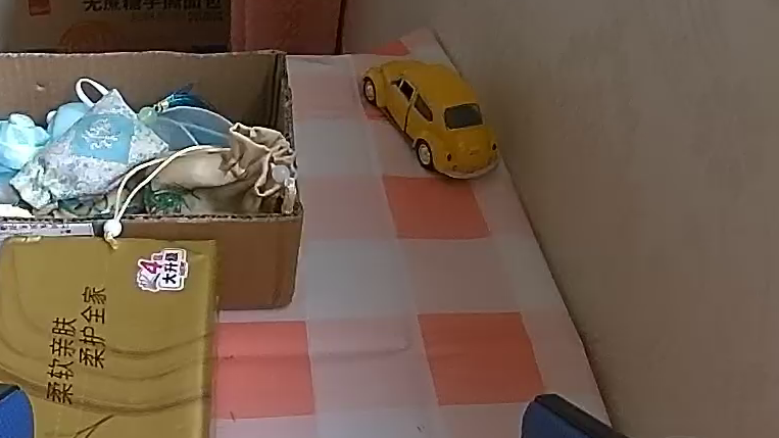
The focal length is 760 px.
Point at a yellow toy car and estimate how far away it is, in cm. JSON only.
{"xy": [432, 115], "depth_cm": 45.4}
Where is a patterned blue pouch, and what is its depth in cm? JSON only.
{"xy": [85, 160], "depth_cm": 35.9}
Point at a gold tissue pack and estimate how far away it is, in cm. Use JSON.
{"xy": [100, 377], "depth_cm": 26.5}
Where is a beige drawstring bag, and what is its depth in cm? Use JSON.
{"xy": [250, 165], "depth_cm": 33.1}
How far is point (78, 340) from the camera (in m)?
0.276
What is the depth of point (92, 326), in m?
0.281
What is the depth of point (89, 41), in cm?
111.9
